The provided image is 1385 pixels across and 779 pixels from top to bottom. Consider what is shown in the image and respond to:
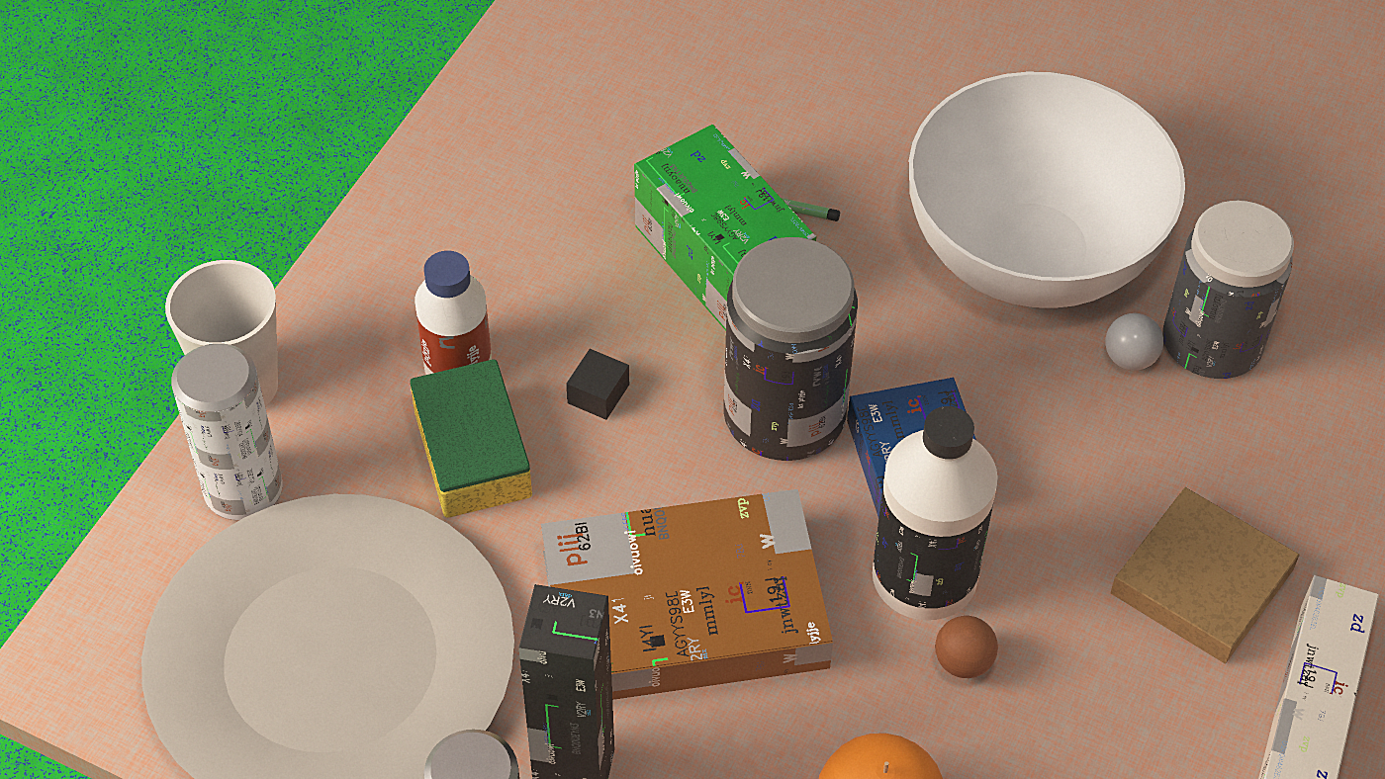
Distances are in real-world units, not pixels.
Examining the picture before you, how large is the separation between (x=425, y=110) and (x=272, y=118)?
1.02m

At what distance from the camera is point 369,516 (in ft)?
5.20

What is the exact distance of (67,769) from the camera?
2297 mm

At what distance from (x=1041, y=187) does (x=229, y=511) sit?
2.079 feet

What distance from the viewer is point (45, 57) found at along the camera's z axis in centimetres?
284.1

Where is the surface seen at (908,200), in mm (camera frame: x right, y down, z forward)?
(159, -140, 1766)

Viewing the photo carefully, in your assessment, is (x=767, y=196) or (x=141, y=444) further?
(x=141, y=444)

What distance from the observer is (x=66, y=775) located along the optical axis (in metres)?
2.29

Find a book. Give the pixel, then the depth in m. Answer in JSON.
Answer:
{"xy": [698, 590], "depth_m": 1.530}

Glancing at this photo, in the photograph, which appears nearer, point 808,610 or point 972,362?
point 808,610

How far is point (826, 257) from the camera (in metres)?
1.54

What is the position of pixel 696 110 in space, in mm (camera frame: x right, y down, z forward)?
(3, -212, 1817)

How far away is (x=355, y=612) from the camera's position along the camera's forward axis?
61.16 inches

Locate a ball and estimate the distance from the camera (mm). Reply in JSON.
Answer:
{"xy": [967, 647], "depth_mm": 1504}

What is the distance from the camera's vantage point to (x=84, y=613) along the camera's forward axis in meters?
1.56

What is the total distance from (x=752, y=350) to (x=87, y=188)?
4.613ft

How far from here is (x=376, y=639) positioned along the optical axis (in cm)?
154.2

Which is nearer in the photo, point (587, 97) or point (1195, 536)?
point (1195, 536)

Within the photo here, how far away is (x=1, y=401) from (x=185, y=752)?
1.17 metres
